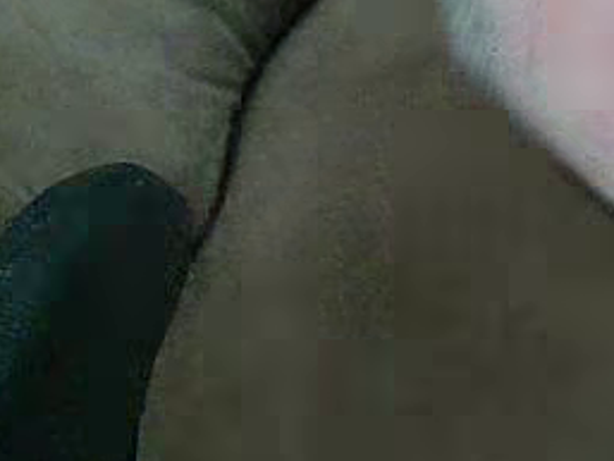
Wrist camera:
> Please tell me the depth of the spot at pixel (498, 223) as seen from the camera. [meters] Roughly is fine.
~0.54 meters
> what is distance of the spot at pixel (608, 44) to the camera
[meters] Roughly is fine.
~0.38 meters
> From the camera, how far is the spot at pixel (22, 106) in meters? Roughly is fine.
~0.52 meters
